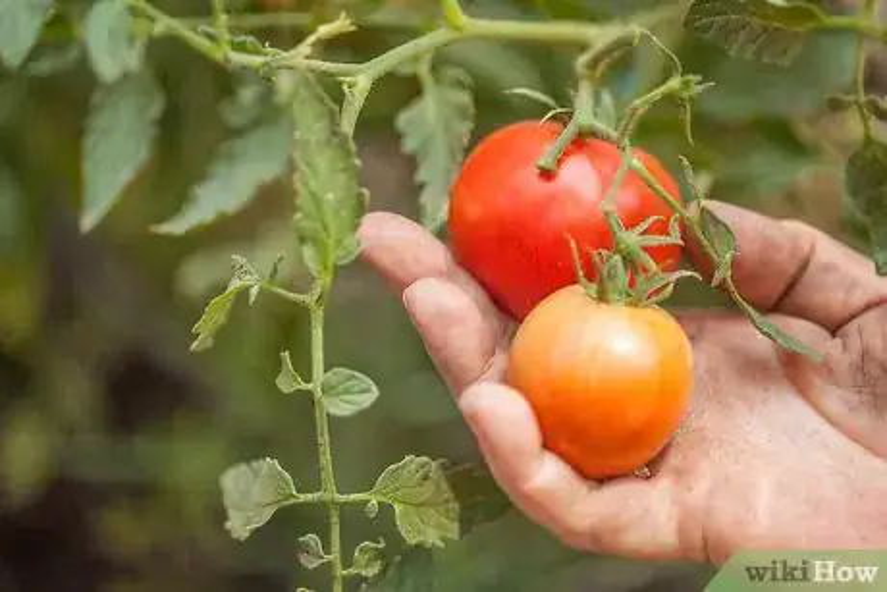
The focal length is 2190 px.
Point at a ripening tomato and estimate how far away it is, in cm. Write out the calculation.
Pixel: (544, 213)
Endpoints: (450, 232), (675, 184)
Apparent size = √((675 - 450)² + (232 - 184)²) = 230 px
True size ≈ 6.4 cm
Distance = focal length · true size / apparent size = 2190 · 6.4 / 230 = 60.9 cm
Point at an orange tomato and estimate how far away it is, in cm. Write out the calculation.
Pixel: (602, 380)
Endpoints: (538, 305), (662, 448)
Apparent size = √((662 - 538)² + (448 - 305)²) = 189 px
True size ≈ 4.9 cm
Distance = focal length · true size / apparent size = 2190 · 4.9 / 189 = 56.8 cm
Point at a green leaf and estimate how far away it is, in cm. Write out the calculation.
Pixel: (322, 176)
Endpoints: (307, 72), (328, 276)
Apparent size = √((328 - 307)² + (276 - 72)²) = 205 px
True size ≈ 5.0 cm
Distance = focal length · true size / apparent size = 2190 · 5.0 / 205 = 53.4 cm
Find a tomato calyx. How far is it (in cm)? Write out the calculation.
Pixel: (631, 265)
Endpoints: (577, 278), (681, 243)
Apparent size = √((681 - 577)² + (278 - 243)²) = 110 px
True size ≈ 2.9 cm
Distance = focal length · true size / apparent size = 2190 · 2.9 / 110 = 57.7 cm
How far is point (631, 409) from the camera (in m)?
0.567
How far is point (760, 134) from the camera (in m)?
0.772
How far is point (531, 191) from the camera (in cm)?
59.9
